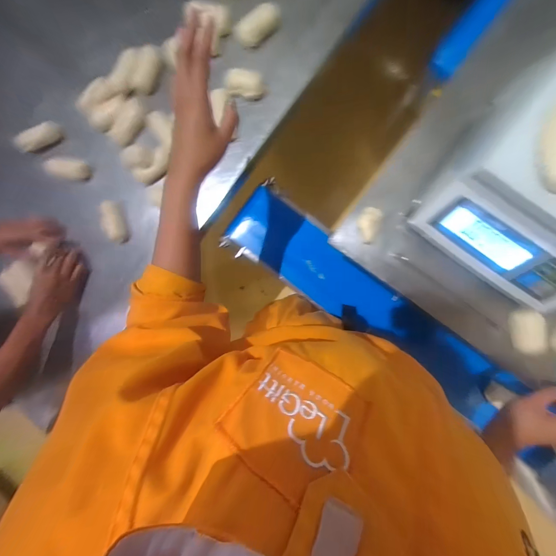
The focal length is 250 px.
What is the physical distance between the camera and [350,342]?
269mm

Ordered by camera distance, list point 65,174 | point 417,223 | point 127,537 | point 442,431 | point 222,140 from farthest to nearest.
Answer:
1. point 65,174
2. point 417,223
3. point 222,140
4. point 442,431
5. point 127,537

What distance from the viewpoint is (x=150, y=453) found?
0.139 meters

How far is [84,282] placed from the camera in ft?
2.014

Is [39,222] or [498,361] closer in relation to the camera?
[498,361]

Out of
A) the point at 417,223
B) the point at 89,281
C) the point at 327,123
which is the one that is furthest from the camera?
the point at 327,123

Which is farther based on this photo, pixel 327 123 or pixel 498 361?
pixel 327 123

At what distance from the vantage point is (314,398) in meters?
0.186

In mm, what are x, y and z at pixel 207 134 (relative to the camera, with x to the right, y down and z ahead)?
(-81, -166, 293)

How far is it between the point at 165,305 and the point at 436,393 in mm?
318

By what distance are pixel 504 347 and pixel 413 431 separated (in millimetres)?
363

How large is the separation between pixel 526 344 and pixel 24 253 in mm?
1041

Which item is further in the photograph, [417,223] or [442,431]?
[417,223]

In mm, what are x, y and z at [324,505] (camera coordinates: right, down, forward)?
(26, 126, 139)

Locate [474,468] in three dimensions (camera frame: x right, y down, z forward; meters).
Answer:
(0.150, 0.146, 0.192)

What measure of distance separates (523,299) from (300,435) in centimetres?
42.8

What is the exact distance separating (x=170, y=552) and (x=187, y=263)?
25.9 centimetres

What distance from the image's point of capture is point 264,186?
0.633 m

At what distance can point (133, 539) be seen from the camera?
99 mm

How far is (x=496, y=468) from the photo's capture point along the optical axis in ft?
0.674

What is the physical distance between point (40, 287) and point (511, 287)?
0.862m

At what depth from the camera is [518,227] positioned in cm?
33.6

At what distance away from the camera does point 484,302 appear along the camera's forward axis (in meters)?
0.427
